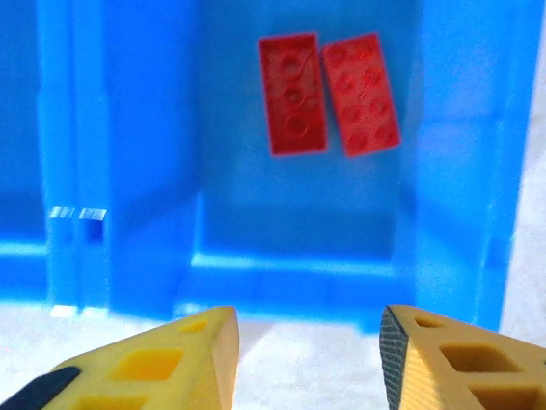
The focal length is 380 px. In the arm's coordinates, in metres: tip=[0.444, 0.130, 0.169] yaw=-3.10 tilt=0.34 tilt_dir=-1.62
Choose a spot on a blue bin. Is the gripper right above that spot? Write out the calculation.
Blue bin: pixel (175, 216)
Where the gripper would land: (301, 212)
Gap right in the picture ~ -0.068 m
Gap up in the picture ~ 0.006 m
Picture right, in the arm's axes = (cos(yaw), sin(yaw)) = (cos(-3.10), sin(-3.10)) = (-0.999, -0.042)
Picture up, in the arm's axes = (-sin(yaw), cos(yaw)) = (0.042, -0.999)
Move = gap right * picture right + gap up * picture up = -0.068 * (-0.999, -0.042) + 0.006 * (0.042, -0.999) = (0.068, -0.003) m
New position = tip + move = (0.444, 0.130) + (0.068, -0.003) = (0.512, 0.127) m
Length of the move = sqrt(0.068**2 + (-0.003)**2) = 0.068 m
Lined up (within 0.02 m)? 0.068 >= 0.02, so no
